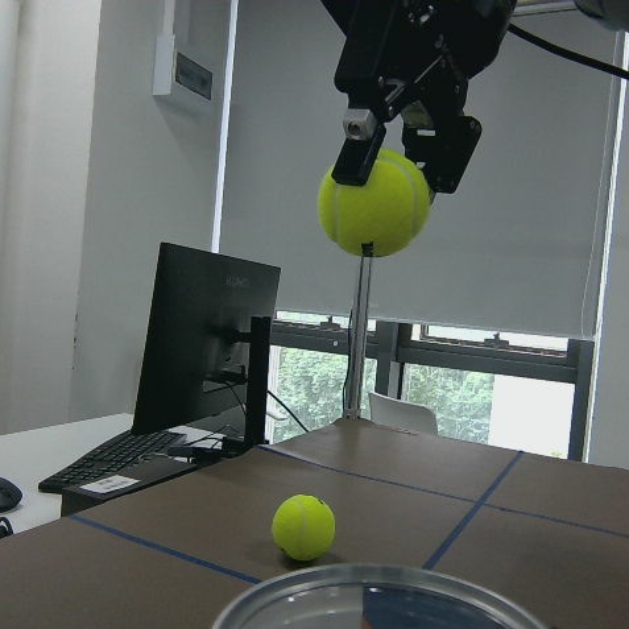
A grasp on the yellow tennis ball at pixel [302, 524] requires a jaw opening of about 6.6 cm.
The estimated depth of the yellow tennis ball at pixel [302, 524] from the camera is 64.0 cm.
